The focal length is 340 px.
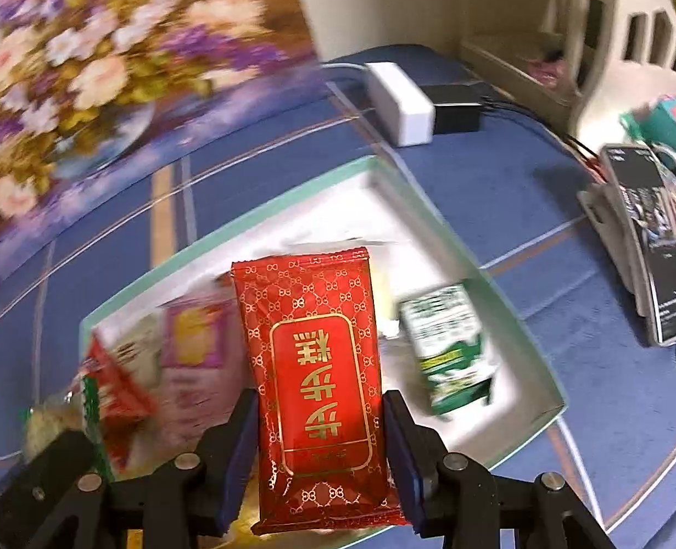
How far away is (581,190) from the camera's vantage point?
0.848ft

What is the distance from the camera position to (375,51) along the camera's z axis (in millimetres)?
448

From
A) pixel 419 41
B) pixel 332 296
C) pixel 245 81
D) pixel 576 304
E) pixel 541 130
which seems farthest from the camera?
pixel 419 41

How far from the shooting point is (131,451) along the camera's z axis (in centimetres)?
18.5

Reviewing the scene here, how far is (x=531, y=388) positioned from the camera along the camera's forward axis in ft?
0.588

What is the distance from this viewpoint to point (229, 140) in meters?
0.371

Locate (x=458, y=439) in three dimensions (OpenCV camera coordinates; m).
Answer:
(0.074, 0.097, 0.177)

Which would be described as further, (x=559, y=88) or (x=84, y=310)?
(x=559, y=88)

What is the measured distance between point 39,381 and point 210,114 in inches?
14.50

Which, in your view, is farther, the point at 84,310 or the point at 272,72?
the point at 272,72

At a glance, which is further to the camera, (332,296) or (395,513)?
(332,296)

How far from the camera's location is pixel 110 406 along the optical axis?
158mm

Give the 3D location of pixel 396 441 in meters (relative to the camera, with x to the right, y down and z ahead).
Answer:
(0.019, 0.051, 0.093)

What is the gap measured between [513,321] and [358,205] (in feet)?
0.507

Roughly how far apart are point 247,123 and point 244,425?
0.373m

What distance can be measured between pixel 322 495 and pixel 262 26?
416 millimetres

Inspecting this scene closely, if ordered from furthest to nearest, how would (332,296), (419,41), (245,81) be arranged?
(419,41)
(245,81)
(332,296)

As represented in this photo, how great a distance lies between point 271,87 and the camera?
35.3 cm

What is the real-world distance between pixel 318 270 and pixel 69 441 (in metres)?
0.132

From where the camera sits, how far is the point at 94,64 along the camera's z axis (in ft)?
0.816

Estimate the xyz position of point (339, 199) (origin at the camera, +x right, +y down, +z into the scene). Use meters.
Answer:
(0.002, -0.064, 0.283)

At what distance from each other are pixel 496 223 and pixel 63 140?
47.9 centimetres

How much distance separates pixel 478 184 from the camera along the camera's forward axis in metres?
0.275
